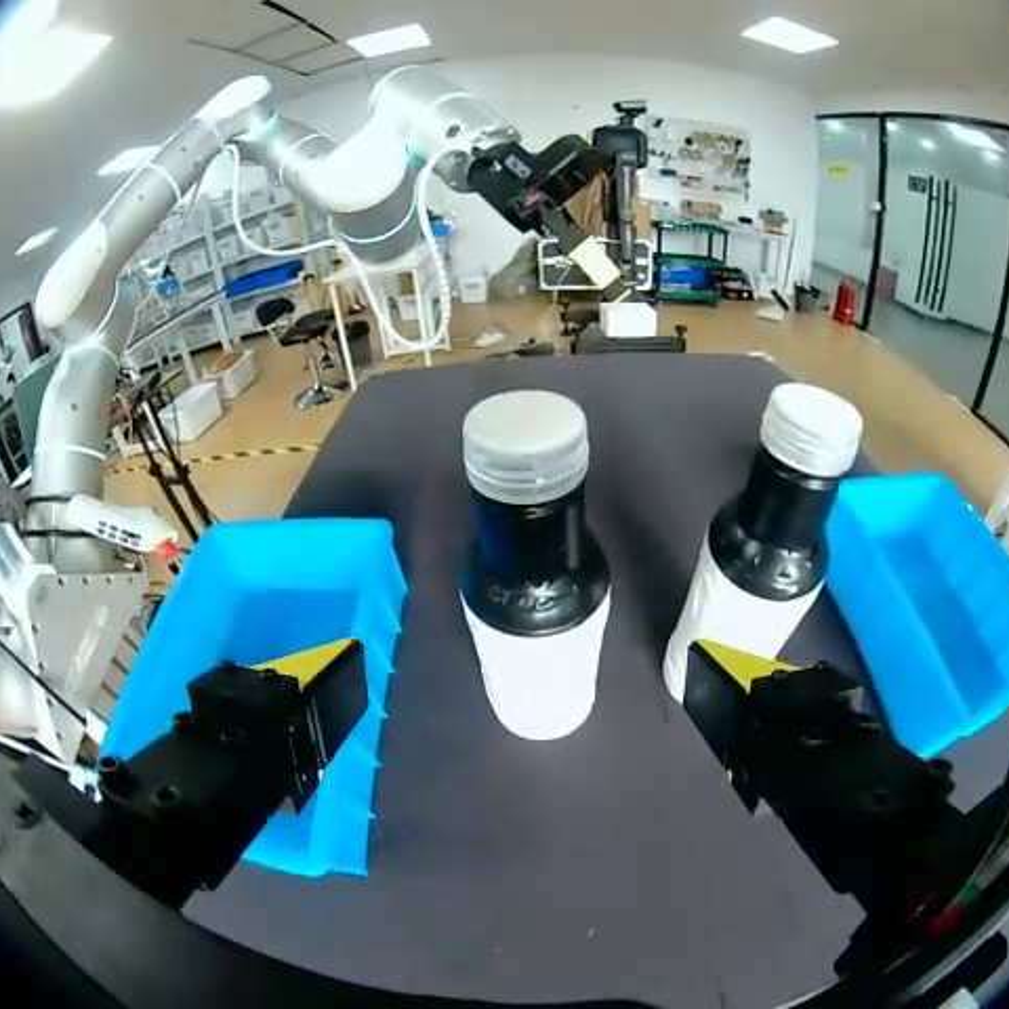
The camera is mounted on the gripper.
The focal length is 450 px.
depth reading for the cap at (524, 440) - 12.8cm
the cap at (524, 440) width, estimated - 3.7cm
